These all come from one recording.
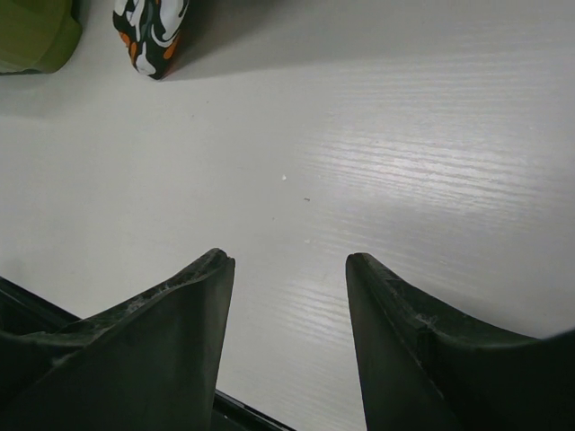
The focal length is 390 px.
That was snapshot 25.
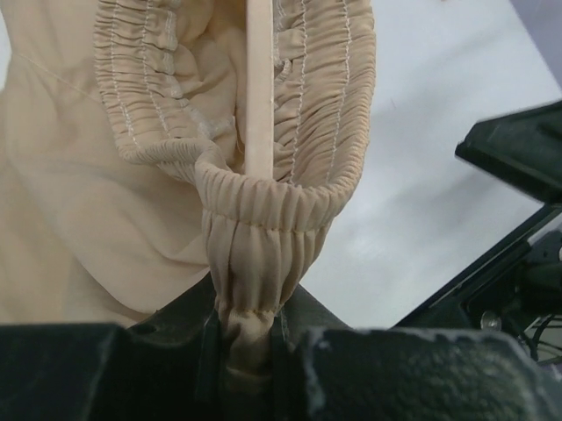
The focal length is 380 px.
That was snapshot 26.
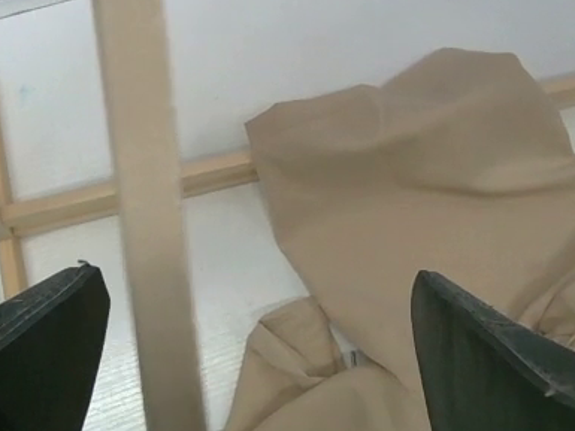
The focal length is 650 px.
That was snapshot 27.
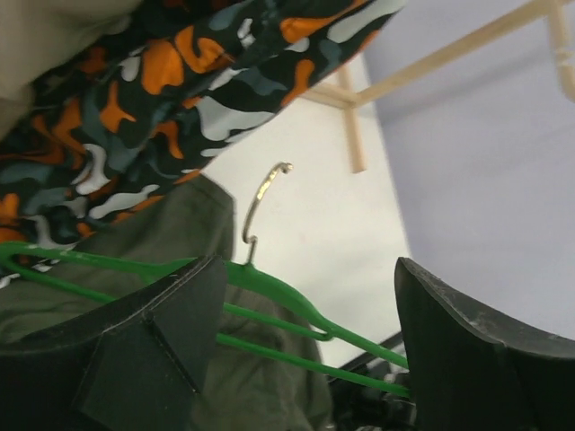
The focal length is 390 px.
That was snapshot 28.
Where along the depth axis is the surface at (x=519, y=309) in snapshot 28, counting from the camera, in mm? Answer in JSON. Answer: {"value_mm": 688}
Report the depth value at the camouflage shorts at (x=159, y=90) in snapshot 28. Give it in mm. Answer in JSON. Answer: {"value_mm": 184}
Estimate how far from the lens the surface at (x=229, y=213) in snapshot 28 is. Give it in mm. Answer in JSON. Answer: {"value_mm": 502}
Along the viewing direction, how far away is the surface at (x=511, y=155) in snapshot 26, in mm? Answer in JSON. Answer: {"value_mm": 224}
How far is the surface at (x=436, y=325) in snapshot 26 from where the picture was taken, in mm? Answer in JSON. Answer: {"value_mm": 421}
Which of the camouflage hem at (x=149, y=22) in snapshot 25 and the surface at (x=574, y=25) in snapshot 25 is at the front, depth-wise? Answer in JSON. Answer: {"value": "surface at (x=574, y=25) in snapshot 25"}
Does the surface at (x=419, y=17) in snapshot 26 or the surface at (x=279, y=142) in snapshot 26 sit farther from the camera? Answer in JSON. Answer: {"value": "surface at (x=419, y=17) in snapshot 26"}
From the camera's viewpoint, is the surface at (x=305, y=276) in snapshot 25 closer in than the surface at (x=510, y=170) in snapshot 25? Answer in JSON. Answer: {"value": false}
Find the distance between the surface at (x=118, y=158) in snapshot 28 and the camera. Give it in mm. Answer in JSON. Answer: {"value_mm": 227}
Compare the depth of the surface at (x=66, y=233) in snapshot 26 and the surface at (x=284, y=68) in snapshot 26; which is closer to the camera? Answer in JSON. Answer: {"value": "surface at (x=284, y=68) in snapshot 26"}
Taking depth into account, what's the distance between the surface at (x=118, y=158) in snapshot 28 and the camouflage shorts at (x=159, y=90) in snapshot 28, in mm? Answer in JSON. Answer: {"value_mm": 61}
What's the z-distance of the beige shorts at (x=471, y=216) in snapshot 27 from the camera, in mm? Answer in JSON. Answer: {"value_mm": 557}
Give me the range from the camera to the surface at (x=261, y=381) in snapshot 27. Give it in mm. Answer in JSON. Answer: {"value_mm": 490}
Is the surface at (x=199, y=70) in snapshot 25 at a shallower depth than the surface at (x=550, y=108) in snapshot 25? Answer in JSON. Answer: {"value": false}
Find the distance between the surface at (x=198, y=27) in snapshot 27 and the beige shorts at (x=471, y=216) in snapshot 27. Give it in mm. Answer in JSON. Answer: {"value_mm": 295}
